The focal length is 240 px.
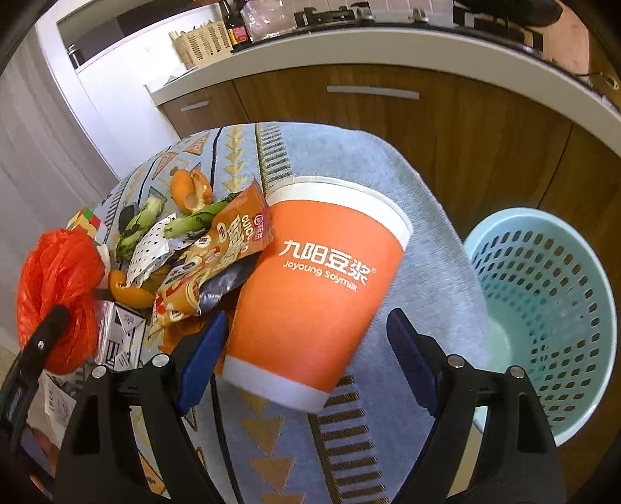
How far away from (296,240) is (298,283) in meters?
0.022

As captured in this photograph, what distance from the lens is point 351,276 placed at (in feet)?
0.350

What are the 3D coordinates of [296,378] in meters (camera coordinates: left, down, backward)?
(0.005, 0.051, -0.087)

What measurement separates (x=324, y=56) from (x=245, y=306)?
34.4 centimetres

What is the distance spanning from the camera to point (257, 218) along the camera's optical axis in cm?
12.2

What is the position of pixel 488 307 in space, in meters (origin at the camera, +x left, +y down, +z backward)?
(-0.324, 0.101, -0.338)

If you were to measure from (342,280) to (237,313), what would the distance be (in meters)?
0.051

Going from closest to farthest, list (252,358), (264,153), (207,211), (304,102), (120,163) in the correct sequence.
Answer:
(252,358)
(207,211)
(264,153)
(304,102)
(120,163)

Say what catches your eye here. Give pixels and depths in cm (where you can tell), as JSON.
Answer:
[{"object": "snack wrapper", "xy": [217, 256]}, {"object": "light blue perforated basket", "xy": [543, 310]}, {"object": "orange soymilk paper cup", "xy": [314, 295], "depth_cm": 10.0}]

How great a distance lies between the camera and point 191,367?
69mm

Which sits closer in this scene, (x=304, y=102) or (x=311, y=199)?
(x=311, y=199)

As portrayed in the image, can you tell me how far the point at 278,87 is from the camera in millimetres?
355

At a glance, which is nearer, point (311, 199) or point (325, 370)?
point (325, 370)

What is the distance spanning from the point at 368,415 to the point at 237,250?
0.114 meters

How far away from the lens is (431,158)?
1.070ft

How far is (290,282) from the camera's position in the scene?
0.102 meters

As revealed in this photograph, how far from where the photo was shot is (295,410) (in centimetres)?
11.3

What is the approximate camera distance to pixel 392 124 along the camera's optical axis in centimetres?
31.5
